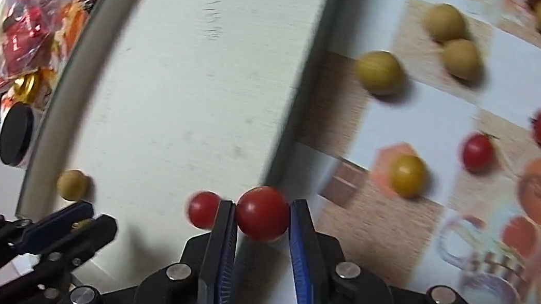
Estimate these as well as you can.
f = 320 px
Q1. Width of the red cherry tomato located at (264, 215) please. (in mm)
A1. Around 20 millimetres

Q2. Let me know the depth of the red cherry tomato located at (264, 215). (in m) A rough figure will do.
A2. Around 0.11 metres

